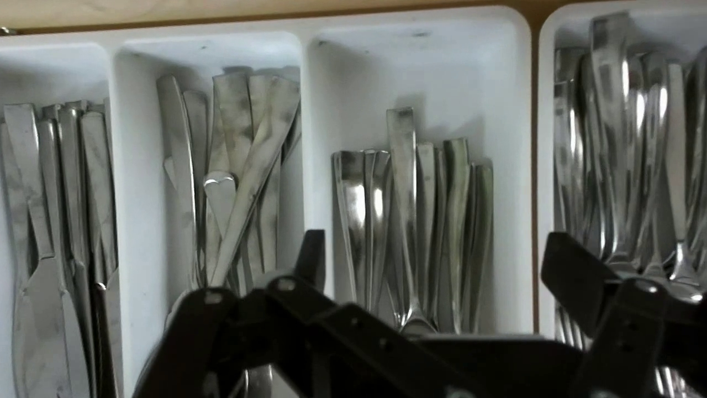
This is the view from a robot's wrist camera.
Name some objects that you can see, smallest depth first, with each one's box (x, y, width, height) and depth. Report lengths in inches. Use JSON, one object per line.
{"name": "silver metal spoon", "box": [590, 13, 43, 251], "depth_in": 8.4}
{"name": "white plastic cutlery tray", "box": [537, 1, 170, 336], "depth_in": 8.8}
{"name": "silver metal spoon", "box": [634, 52, 34, 217], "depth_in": 9.2}
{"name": "silver metal spoon", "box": [666, 64, 33, 222], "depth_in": 9.3}
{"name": "silver metal spoon", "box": [462, 160, 32, 173], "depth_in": 10.0}
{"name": "white plastic cutlery tray", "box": [0, 7, 533, 390], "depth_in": 10.1}
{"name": "silver metal spoon", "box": [444, 138, 27, 196], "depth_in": 10.1}
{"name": "silver metal spoon", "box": [424, 147, 24, 180], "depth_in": 10.1}
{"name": "silver metal spoon", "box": [415, 142, 22, 178], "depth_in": 10.2}
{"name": "silver metal spoon", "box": [362, 150, 30, 164], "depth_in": 10.3}
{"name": "silver metal spoon", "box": [332, 151, 35, 157], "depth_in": 10.3}
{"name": "silver metal knife", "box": [81, 111, 42, 287], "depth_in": 10.7}

